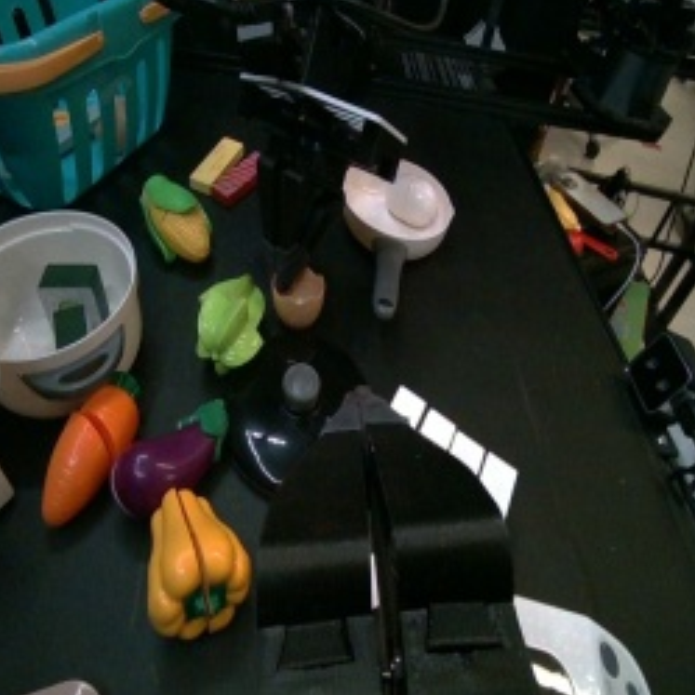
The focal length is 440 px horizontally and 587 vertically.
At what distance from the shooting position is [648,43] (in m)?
0.667

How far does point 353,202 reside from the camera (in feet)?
1.522

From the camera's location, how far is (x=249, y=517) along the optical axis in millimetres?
302

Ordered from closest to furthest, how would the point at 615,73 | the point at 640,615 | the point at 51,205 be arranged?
1. the point at 640,615
2. the point at 51,205
3. the point at 615,73

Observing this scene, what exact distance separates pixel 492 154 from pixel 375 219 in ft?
0.848

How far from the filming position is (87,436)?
28.1 centimetres

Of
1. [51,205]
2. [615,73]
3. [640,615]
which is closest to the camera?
[640,615]

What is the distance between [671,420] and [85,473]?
1.513ft

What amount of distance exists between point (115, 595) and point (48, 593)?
0.039 m

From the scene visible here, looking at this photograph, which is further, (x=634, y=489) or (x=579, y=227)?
(x=579, y=227)

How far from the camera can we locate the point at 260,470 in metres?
0.306

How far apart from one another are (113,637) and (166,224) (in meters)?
0.261

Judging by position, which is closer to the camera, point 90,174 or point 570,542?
point 570,542

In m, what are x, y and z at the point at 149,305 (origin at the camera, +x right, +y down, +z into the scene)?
(-0.177, -0.028, 0.391)

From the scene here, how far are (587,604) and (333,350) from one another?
0.774ft

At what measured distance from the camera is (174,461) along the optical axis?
278 millimetres

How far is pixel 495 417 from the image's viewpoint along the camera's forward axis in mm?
378

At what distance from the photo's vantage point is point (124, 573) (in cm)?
27.5

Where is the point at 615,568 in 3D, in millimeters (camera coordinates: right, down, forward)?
(199, 123, 320)

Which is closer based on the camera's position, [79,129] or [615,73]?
[79,129]

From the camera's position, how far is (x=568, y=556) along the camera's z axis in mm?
320

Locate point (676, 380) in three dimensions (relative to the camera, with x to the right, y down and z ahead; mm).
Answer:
(277, 21, 362)

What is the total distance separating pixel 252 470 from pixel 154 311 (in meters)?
0.160
